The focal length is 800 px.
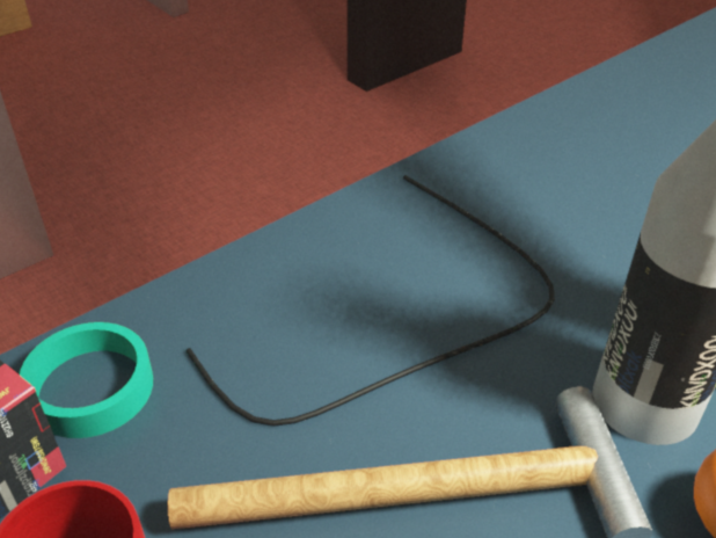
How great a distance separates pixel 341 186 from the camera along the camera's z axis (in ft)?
6.41

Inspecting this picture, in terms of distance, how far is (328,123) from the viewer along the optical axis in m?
2.17

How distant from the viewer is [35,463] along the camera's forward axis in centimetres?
52.0

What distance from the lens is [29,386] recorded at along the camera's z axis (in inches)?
19.31

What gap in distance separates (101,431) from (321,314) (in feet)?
0.64

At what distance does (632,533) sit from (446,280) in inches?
10.50

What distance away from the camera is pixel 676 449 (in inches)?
22.03

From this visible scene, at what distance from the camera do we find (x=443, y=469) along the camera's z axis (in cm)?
51.7

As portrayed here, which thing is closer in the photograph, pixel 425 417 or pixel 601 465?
pixel 601 465

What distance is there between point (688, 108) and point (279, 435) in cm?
62.3

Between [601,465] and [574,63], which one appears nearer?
[601,465]

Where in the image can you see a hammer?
[439, 481]

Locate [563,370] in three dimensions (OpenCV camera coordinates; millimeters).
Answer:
(157, 78, 613)

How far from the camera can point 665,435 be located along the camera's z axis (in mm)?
555

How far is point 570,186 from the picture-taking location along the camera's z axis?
2.602 ft

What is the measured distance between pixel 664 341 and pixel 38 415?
0.40 meters

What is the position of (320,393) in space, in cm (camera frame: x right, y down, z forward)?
(-2.8, 9.3, 59.5)

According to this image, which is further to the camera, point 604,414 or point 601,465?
point 604,414
